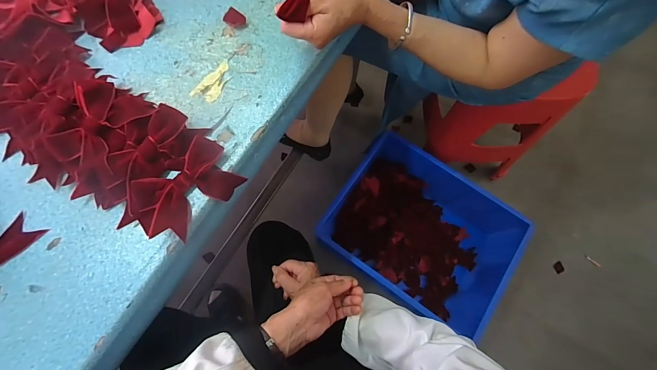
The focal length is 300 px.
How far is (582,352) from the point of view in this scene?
1.056 m

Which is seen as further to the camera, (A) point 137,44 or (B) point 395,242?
(B) point 395,242

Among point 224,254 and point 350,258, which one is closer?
point 350,258

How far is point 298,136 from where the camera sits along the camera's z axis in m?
0.995

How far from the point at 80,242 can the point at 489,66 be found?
59.3cm

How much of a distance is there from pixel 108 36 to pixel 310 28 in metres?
0.312

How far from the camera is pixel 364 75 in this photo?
1160mm

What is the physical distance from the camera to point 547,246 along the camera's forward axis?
1.016 m

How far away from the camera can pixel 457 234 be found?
1084mm

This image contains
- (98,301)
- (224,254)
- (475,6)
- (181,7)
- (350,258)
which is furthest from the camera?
(224,254)

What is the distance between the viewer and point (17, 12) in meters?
0.421

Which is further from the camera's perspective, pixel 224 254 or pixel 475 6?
pixel 224 254

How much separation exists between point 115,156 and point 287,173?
0.694m

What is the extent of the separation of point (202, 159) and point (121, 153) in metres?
0.094

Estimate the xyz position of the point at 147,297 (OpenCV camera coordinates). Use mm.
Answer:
(-222, 138, 368)

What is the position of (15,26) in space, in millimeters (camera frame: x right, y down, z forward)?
(-443, -224, 426)

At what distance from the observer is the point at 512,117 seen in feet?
2.918

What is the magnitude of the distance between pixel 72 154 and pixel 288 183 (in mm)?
703

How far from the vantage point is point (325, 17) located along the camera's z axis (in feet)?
1.235

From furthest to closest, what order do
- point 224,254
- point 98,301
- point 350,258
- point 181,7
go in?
point 224,254 > point 350,258 > point 181,7 > point 98,301

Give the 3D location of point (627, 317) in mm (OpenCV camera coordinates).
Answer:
(1064, 470, 1071)

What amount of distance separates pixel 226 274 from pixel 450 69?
87.8cm

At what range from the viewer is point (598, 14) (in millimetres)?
306
